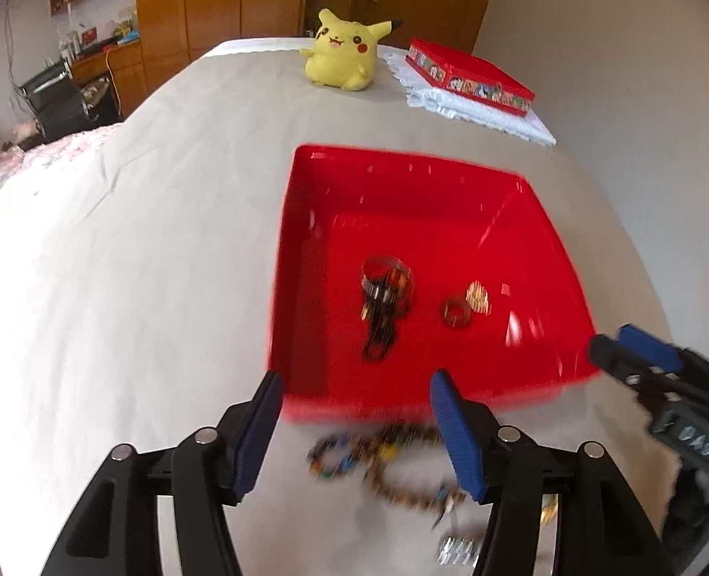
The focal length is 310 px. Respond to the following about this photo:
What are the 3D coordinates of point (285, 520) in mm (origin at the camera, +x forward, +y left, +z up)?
(161, 48, -157)

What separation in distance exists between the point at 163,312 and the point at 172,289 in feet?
0.07

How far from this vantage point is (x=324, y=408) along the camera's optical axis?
159 millimetres

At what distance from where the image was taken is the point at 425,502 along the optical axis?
17.5 centimetres

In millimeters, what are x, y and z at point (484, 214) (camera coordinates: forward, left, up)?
(335, -153, 87)

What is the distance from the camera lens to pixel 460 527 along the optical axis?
168 millimetres

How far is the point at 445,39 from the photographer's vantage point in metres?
1.78

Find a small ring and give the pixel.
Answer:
(457, 311)

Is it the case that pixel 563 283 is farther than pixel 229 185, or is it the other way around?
pixel 229 185

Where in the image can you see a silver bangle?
(387, 277)

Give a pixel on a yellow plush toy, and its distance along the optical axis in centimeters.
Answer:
[344, 54], 41.1 centimeters

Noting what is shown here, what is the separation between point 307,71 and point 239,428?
596mm

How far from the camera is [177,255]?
258 millimetres

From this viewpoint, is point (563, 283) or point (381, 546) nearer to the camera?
point (381, 546)

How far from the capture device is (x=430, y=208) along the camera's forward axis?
1.078 ft

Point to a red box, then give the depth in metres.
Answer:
(467, 77), 0.472 metres

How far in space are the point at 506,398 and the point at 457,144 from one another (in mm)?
398

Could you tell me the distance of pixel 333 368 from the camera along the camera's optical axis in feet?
0.74

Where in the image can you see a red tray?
[302,235]

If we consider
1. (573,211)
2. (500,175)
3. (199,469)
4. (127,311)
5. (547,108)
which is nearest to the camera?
(199,469)

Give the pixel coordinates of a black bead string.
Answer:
(379,328)

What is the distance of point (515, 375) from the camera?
24.0 centimetres

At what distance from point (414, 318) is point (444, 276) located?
0.190 feet
